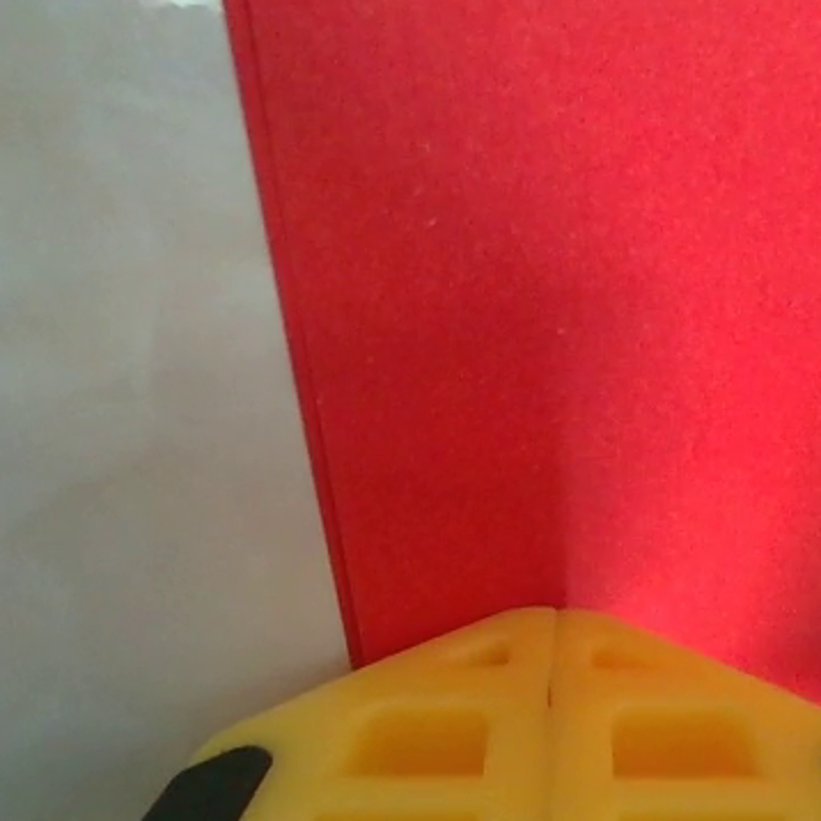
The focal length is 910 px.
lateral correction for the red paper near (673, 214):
right
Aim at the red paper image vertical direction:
up
